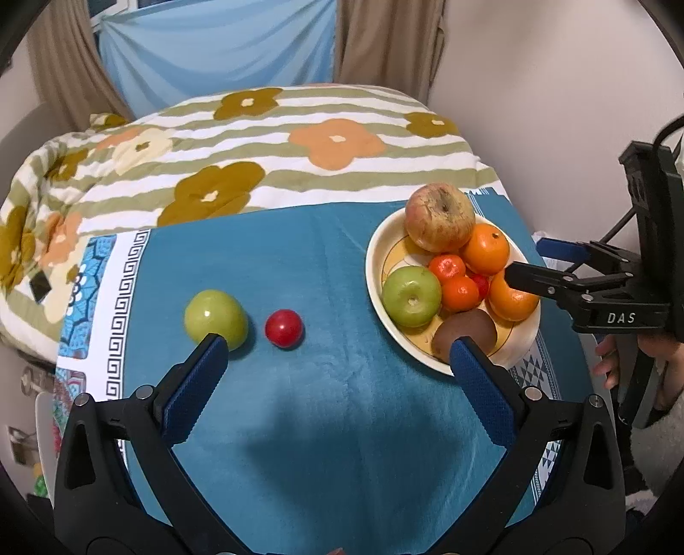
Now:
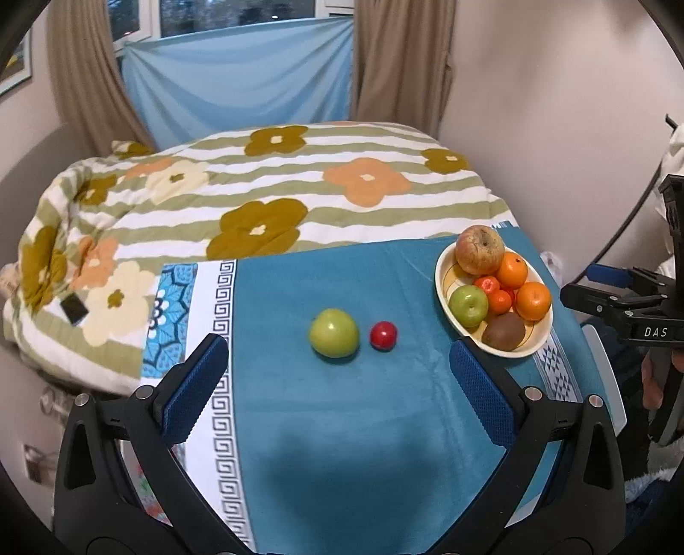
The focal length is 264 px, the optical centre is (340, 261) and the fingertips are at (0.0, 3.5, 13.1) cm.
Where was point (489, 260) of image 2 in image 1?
[449, 231]
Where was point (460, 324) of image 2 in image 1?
[392, 322]
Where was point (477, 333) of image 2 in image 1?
[424, 336]
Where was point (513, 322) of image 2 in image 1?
[479, 323]
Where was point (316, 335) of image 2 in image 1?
[189, 322]
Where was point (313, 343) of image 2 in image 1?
[188, 332]
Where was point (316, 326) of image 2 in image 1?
[190, 311]
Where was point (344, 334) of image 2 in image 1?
[222, 323]
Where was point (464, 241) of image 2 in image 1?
[414, 204]
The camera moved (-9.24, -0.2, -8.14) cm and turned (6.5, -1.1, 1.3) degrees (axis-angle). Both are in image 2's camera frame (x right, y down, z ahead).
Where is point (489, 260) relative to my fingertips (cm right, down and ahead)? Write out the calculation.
Match in image 1: (449, 231)
Lens distortion: too large to triangulate
Depth by eye ≈ 30.3 cm
Right of the camera ≈ 19.4 cm
Down from the camera ≈ -0.2 cm
Offset = (right, down, depth) − fingertips = (19.4, -0.2, 30.3) − (0.0, 3.5, 13.1) = (19.4, -3.7, 17.2) cm
Would the fingertips close on that exact spot? no
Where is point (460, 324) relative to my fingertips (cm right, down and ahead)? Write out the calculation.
Match in image 1: (392, 322)
Lens distortion: too large to triangulate
Depth by eye ≈ 28.6 cm
Right of the camera ≈ 14.4 cm
Down from the camera ≈ 7.5 cm
Offset = (right, down, depth) − fingertips = (14.4, 7.5, 28.6) − (0.0, 3.5, 13.1) = (14.4, 4.0, 15.5) cm
Would the fingertips close on that exact spot? no
